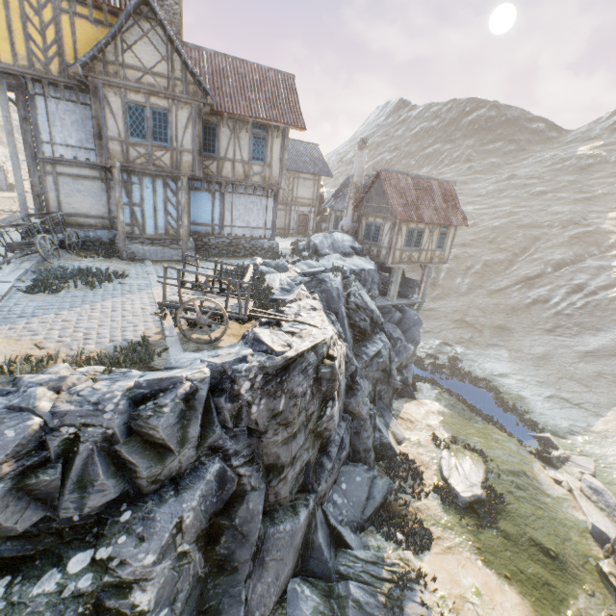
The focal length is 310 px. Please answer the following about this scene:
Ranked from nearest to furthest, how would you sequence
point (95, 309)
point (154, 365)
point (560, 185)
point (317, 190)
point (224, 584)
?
point (154, 365), point (224, 584), point (95, 309), point (317, 190), point (560, 185)

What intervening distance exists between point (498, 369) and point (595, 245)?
29.9 metres

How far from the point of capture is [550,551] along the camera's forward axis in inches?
471

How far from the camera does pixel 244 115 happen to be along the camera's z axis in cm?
1493

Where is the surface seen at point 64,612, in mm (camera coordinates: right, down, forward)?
(-3711, 4652, 4703)

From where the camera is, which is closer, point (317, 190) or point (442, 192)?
point (442, 192)

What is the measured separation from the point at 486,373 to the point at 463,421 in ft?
31.8

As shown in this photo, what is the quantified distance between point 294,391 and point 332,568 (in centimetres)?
627

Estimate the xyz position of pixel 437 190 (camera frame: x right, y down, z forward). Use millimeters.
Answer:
(9647, -8787, 22953)

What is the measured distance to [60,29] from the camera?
12.1 m

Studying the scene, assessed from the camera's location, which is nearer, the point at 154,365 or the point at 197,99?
the point at 154,365

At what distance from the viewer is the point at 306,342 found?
7.69 metres

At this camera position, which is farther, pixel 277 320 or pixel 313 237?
pixel 313 237

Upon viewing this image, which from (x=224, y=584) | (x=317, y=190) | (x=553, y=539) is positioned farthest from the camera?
(x=317, y=190)

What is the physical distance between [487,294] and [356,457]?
35.3 metres

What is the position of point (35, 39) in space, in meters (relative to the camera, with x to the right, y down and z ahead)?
(-10.53, -10.35, 11.89)

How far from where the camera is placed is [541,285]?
37.6 metres

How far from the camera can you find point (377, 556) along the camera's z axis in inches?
394

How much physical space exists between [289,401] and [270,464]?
62.4 inches

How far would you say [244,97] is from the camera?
15.4 m

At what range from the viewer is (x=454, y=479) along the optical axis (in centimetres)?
1405

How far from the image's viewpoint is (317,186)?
29.7 metres

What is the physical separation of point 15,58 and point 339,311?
633 inches
